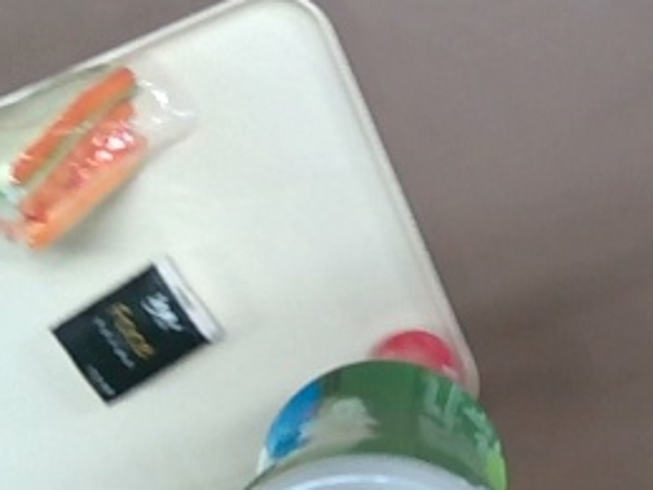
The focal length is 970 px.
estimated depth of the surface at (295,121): 21.1 in
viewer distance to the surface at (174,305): 21.4 in
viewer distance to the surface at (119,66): 21.1 in
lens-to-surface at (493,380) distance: 21.9 in
